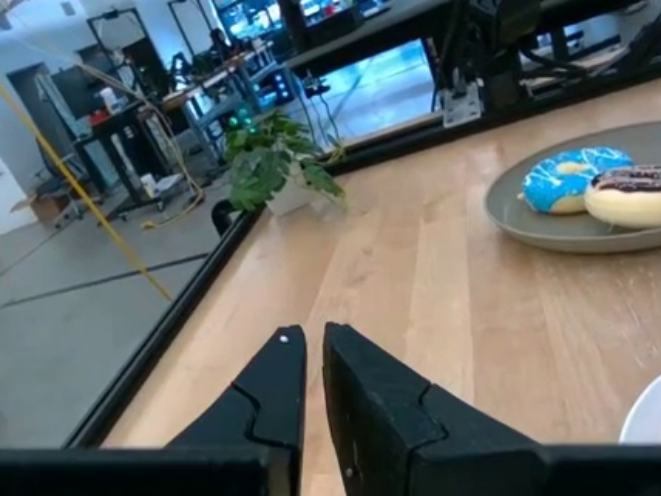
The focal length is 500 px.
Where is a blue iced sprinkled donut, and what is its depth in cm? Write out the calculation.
Position in the image: (558, 180)
Edges: (536, 210), (602, 147)
Span in the image = sqrt((602 - 536)**2 + (210 - 147)**2) = 91 px
True span ~ 7.9 cm
Distance from the camera = focal length * true span / span in the image = 500 * 7.9 / 91 = 43.4 cm
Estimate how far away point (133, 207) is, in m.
4.736
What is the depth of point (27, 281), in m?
4.253
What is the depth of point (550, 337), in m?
0.317
